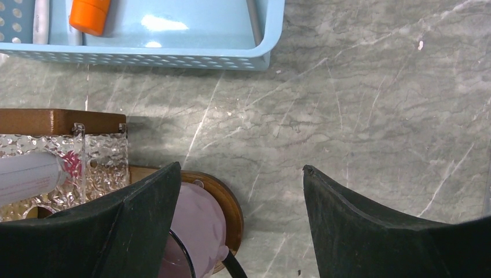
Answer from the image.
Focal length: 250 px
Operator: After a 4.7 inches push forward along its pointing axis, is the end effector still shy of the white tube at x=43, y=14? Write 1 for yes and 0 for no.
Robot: 1
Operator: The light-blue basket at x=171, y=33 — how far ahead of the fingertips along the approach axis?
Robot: 6.5 inches
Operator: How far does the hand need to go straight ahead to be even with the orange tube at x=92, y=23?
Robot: 6.4 inches
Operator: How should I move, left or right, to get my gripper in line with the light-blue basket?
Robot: left
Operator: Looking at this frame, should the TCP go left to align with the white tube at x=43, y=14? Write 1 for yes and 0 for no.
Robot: 1
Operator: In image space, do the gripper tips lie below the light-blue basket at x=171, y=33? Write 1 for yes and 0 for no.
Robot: 1
